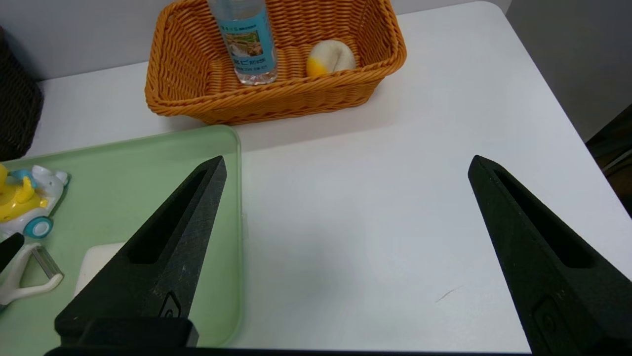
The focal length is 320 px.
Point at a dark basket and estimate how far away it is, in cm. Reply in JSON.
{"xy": [20, 94], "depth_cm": 45.2}
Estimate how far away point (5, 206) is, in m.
0.351
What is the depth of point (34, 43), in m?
0.467
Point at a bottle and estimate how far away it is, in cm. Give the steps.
Pixel: (240, 15)
Opposite edges: (225, 44), (271, 34)
Span in pixels = sqrt((271 - 225)^2 + (44 - 34)^2) = 47 px
Actual span ≈ 5.7 cm
Distance from the camera = focal length * actual span / span in pixels = 320 * 5.7 / 47 = 38.8 cm
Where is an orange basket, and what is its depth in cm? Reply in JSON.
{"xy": [194, 88], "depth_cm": 44.0}
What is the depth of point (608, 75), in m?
0.689
